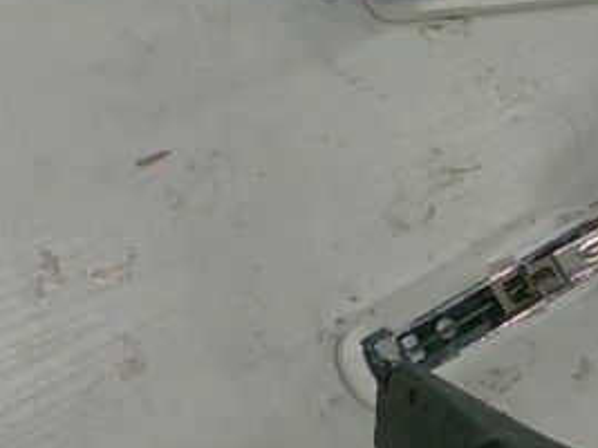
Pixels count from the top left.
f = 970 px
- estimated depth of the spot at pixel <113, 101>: 335 mm
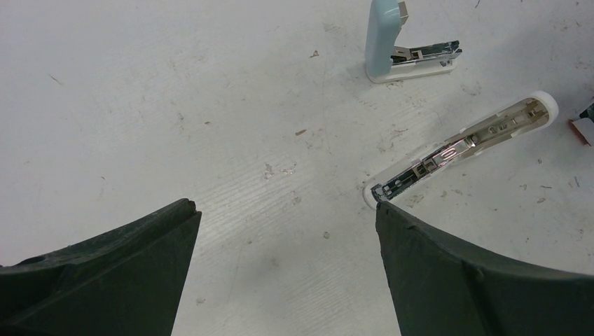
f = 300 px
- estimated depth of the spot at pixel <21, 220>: 286 mm
